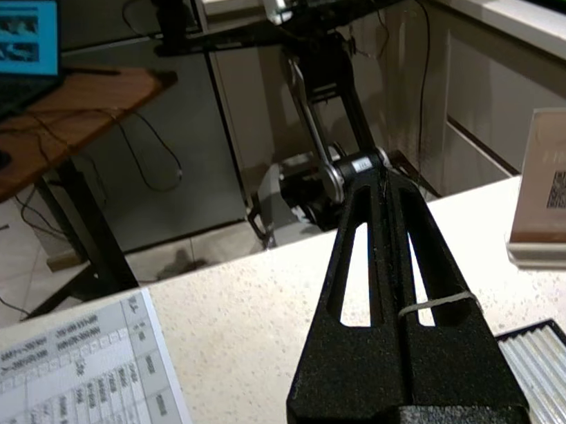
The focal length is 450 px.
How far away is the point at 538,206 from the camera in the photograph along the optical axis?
15.65 inches

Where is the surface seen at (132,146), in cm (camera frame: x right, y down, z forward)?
(-51.8, -23.1, 166.1)

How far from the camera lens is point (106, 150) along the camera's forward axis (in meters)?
1.64

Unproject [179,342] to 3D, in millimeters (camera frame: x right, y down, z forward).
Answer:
(-92, 119, 426)

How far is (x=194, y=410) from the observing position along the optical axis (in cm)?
37.0

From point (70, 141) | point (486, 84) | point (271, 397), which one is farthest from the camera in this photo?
point (486, 84)

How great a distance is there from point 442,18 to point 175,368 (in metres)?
1.22

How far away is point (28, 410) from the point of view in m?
0.40

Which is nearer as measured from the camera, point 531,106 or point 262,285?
point 262,285

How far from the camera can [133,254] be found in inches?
74.77

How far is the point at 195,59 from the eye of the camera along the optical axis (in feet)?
5.01

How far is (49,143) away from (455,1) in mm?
1016

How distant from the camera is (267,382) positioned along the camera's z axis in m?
0.38

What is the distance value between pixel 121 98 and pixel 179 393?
79.5 cm

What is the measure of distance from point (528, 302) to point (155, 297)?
0.36m

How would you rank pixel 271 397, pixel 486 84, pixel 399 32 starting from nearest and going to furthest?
pixel 271 397 < pixel 486 84 < pixel 399 32

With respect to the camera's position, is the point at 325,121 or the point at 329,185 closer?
the point at 329,185

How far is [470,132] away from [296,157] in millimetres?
669

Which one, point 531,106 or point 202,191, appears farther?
point 202,191

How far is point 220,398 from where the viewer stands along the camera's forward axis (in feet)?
1.23

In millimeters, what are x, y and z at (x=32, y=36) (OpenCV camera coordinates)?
(-586, -418, 1151)

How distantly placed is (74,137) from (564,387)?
3.015ft

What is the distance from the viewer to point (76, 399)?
0.40 m
